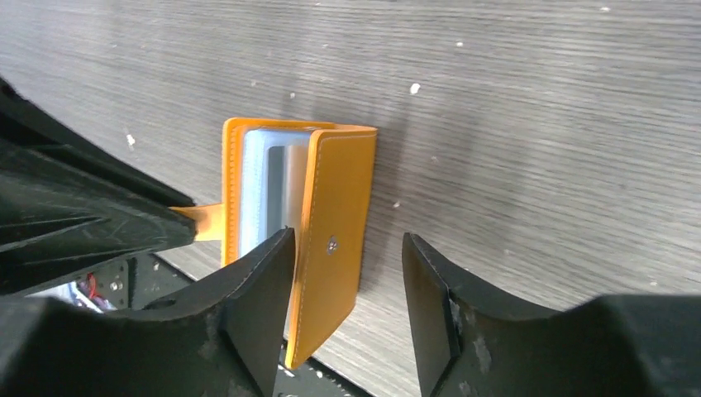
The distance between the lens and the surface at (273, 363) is 11.0 cm.
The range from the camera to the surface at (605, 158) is 14.6 cm.
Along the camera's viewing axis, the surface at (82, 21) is 33.5 cm out.
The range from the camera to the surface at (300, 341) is 16.3 cm.
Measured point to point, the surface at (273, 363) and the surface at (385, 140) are 12.6 cm apart.
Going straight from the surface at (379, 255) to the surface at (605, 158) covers 12.0 cm.
